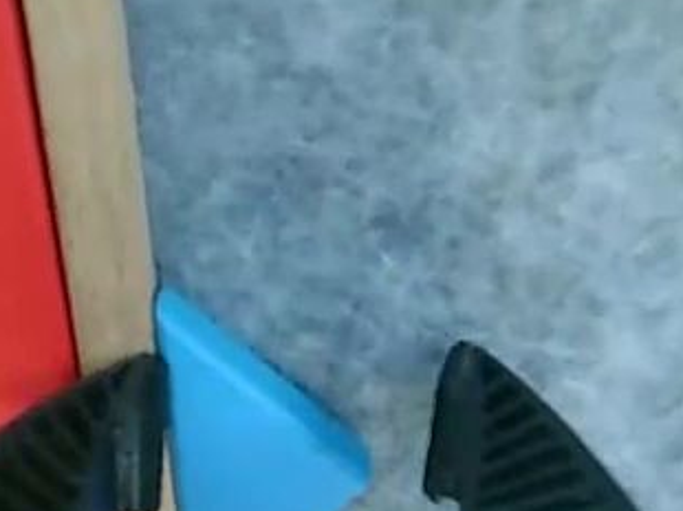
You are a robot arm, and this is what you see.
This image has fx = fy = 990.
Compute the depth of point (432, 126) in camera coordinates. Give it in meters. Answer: around 0.112 meters
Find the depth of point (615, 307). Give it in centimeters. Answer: around 12.3 centimeters
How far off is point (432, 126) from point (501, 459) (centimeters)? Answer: around 3.6 centimeters
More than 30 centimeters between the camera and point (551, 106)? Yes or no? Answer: no
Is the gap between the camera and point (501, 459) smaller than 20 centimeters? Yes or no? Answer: yes
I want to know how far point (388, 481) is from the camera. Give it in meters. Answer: around 0.131 meters
